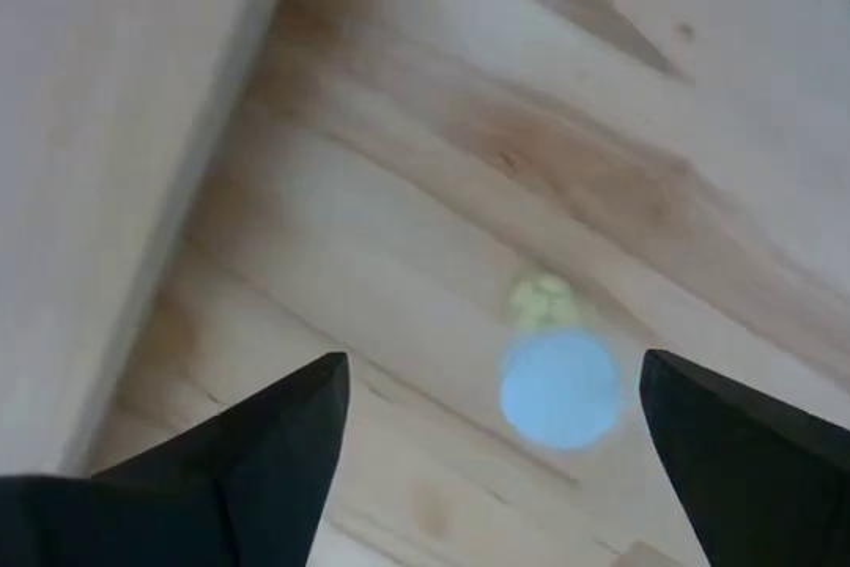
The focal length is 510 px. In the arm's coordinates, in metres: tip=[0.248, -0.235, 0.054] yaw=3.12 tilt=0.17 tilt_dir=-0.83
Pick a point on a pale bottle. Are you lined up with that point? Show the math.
Pale bottle: pixel (558, 383)
Where the gripper would land: (498, 372)
Offset right in the image ≈ 0.012 m
Offset up in the image ≈ -0.002 m
Image right, in the arm's axes = (cos(yaw), sin(yaw)) = (cos(3.12), sin(3.12)) = (-1.000, 0.022)
Image up, in the arm's axes = (-sin(yaw), cos(yaw)) = (-0.022, -1.000)
Move = offset right × image right + offset up × image up = 0.012 × (-1.000, 0.022) + (-0.002) × (-0.022, -1.000) = (-0.012, 0.002) m
Goal = tip + move = (0.248, -0.235) + (-0.012, 0.002) = (0.236, -0.233) m
Length of the move = √((-0.012)² + 0.002²) = 0.012 m
Lined up (within 0.02 m)? 0.012 < 0.02, so yes
